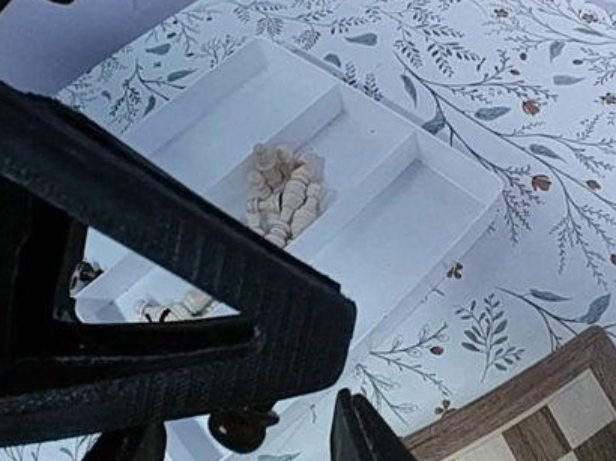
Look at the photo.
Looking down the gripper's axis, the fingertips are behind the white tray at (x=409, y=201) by 23.8 cm.
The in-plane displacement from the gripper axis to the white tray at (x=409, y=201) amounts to 12.1 cm right and 8.9 cm down.
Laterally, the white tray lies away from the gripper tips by 12.1 cm right.
